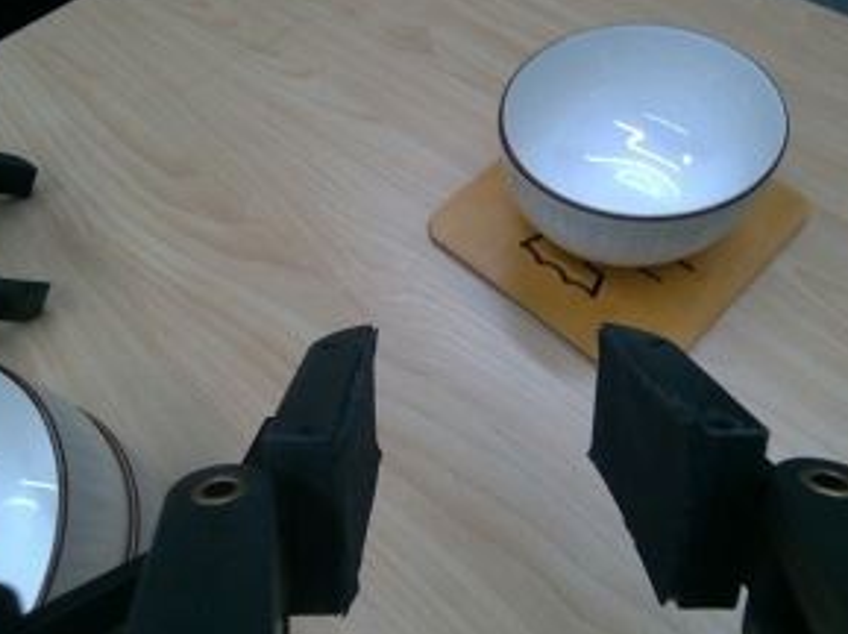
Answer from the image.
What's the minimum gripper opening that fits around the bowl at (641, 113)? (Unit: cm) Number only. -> 11.0
